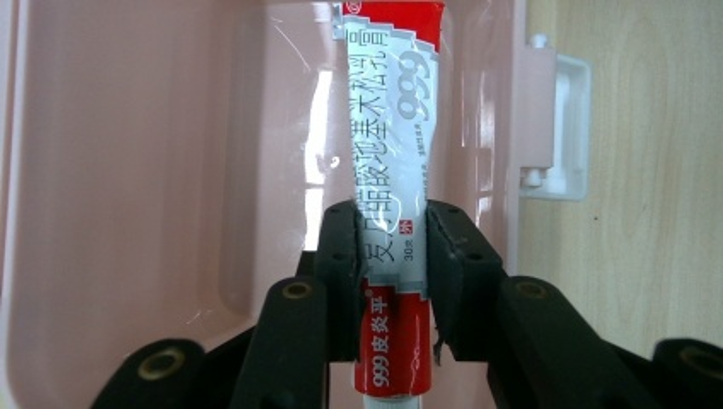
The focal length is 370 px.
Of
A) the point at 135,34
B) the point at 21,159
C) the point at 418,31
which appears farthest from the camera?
the point at 135,34

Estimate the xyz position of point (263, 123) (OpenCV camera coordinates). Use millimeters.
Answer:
(-64, -53, 241)

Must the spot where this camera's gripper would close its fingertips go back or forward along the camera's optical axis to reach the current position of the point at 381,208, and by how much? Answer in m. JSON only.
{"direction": "back", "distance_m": 0.019}

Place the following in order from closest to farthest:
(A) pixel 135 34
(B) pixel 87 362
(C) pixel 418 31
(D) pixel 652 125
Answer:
(C) pixel 418 31 < (B) pixel 87 362 < (A) pixel 135 34 < (D) pixel 652 125

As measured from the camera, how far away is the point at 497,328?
0.240 ft

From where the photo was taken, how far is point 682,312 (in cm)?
20.7

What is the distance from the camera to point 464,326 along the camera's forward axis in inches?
3.04

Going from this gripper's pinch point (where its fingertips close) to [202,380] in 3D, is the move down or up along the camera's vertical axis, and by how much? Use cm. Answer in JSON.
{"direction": "down", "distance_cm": 2.0}

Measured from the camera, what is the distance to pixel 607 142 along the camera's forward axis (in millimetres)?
214

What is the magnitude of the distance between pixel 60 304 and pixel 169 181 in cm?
7.7

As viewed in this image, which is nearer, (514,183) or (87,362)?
(514,183)

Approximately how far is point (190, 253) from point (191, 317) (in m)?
0.036

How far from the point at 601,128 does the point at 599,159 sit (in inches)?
0.71

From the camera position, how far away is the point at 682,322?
0.677 feet

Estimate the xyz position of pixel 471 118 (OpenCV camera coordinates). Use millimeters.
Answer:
(67, -53, 224)

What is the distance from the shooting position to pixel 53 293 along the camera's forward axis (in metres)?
0.132

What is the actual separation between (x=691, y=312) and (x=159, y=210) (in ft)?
0.964

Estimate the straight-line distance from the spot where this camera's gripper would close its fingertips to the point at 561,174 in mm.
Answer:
59

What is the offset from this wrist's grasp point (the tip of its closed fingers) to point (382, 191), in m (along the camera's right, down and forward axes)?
(-0.004, -0.011, -0.020)

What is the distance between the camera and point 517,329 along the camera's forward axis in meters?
0.061

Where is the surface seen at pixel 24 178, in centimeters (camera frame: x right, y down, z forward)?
(-11.0, -0.9, 12.0)

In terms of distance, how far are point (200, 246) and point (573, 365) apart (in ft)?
0.697

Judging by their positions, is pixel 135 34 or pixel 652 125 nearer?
pixel 135 34

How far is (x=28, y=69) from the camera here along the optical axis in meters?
0.120

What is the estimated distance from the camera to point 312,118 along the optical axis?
0.237 m

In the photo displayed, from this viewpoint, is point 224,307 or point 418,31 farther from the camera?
point 224,307

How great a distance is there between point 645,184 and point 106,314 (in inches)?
11.11
